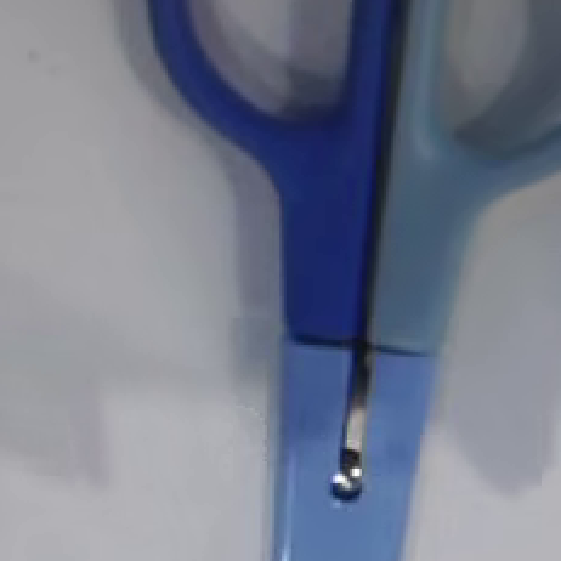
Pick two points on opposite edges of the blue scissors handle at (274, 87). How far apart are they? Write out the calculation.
Physical size ≈ 2.4 cm
Edge pixels: (172, 80), (388, 96)
Size in pixels = √((388 − 172)² + (96 − 80)²) = 217 px
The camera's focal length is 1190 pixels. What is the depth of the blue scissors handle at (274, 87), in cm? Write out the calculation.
Depth = focal length × physical size ÷ size in pixels = 1190 × 2.4 ÷ 217 = 13.2 cm
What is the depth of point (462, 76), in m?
0.132
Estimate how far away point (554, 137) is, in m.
0.129
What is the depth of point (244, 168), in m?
0.136
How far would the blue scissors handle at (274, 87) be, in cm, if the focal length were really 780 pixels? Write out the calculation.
Depth = focal length × physical size ÷ size in pixels = 780 × 2.4 ÷ 217 = 8.6 cm
